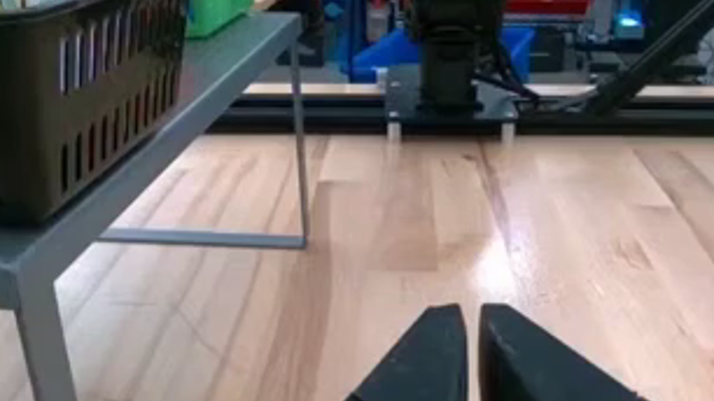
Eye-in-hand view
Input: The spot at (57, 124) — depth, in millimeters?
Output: Roughly 184 mm from the viewpoint.
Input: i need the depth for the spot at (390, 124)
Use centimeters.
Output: That's 71.2 cm.
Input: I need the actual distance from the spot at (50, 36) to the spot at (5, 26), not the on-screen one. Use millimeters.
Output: Close to 9 mm.
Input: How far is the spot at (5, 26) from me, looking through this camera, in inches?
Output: 6.6 in, roughly.
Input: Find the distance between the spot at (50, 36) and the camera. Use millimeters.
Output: 173 mm, roughly.
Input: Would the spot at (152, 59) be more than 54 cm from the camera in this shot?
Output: no
